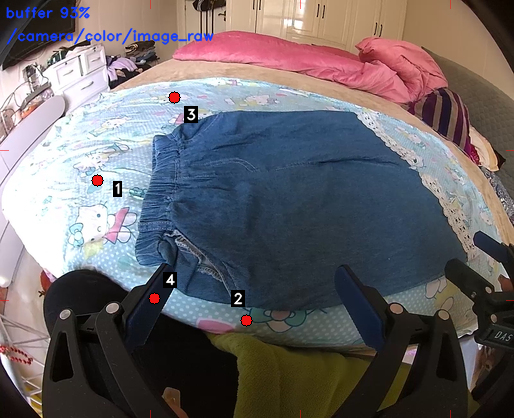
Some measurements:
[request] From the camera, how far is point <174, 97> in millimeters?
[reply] about 436 millimetres
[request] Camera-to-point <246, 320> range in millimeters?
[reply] about 158 millimetres
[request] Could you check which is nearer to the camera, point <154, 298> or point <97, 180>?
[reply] point <154, 298>
